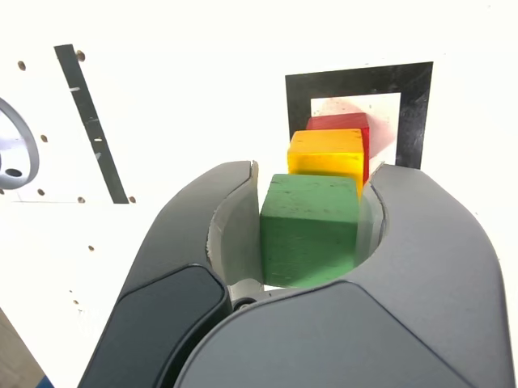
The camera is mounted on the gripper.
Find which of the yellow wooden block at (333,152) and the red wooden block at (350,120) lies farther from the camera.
the red wooden block
